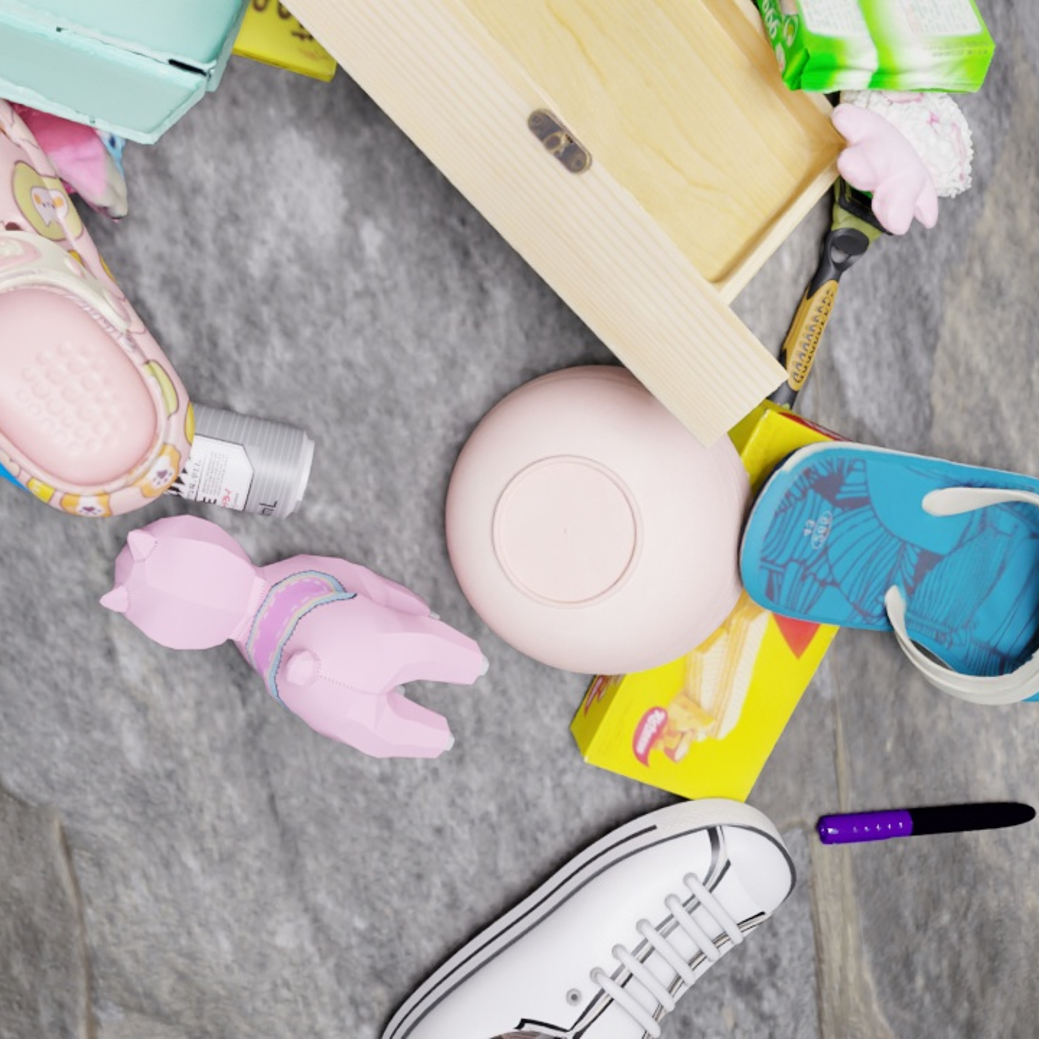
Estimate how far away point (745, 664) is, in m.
0.65
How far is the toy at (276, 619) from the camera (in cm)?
59.7
